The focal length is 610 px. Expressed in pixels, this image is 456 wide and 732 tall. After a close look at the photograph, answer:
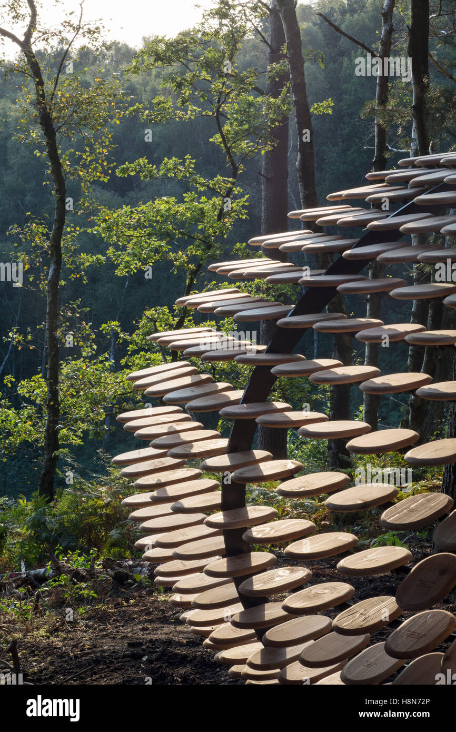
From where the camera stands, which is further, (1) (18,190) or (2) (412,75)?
(1) (18,190)

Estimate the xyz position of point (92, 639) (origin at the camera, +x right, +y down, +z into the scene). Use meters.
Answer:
(-0.89, 1.81, 4.04)

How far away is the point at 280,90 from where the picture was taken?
36.7 feet

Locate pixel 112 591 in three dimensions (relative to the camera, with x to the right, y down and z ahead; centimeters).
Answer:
(-96, 187, 505)

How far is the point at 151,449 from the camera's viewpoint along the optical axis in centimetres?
321

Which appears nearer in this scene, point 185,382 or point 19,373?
point 185,382

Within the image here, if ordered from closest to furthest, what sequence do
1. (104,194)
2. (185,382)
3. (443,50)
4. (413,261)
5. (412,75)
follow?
1. (413,261)
2. (185,382)
3. (412,75)
4. (443,50)
5. (104,194)

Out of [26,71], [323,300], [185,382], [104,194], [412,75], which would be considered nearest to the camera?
[323,300]

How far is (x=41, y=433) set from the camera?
34.1 feet

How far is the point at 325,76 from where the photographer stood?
36.0 metres

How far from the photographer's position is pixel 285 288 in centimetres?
895

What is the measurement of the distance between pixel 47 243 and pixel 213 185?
304 cm

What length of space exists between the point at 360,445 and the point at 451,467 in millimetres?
3125

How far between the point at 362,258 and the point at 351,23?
38.0m

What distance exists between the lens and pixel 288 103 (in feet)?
33.0

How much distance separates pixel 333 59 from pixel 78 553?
38466 millimetres

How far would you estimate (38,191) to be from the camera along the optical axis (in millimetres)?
35594

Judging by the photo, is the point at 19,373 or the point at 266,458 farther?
the point at 19,373

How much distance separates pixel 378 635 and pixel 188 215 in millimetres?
7636

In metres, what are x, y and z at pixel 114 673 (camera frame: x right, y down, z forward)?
(-0.64, 1.72, 3.43)

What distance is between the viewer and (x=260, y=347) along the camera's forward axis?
120 inches

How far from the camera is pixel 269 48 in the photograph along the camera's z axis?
37.3 feet

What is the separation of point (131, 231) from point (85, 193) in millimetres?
1096
